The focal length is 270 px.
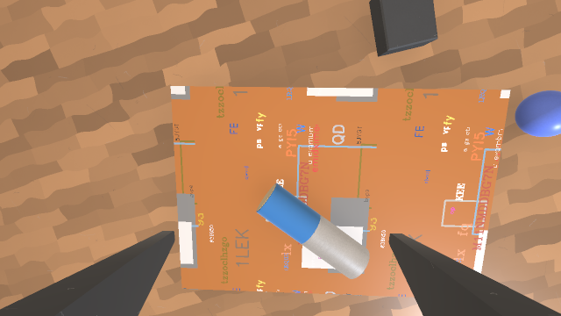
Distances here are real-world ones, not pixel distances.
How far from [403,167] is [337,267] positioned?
0.072 meters

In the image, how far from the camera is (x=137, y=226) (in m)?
0.204

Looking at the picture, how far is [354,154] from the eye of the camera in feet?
0.537

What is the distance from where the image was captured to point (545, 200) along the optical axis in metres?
0.189

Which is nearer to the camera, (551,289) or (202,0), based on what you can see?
(202,0)

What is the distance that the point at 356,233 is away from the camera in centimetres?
17.2

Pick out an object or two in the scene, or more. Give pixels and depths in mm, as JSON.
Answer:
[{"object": "block", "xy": [402, 25], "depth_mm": 154}, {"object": "book", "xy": [337, 170], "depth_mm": 166}, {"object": "ball", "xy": [540, 114], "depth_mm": 157}, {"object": "battery", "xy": [314, 232], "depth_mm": 152}]

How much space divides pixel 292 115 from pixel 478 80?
0.417 feet

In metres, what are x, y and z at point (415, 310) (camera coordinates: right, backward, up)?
(0.105, -0.208, -0.118)

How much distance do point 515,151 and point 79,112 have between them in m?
0.306

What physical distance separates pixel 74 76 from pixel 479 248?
294mm

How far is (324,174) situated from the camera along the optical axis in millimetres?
166

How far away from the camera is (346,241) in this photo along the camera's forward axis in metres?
0.156

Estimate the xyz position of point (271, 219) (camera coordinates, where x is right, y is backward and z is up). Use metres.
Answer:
(-0.005, -0.153, -0.035)

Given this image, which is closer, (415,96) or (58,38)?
(415,96)

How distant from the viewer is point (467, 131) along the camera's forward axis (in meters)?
0.159

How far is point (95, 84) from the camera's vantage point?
18.6cm

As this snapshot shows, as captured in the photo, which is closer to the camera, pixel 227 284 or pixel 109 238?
pixel 227 284
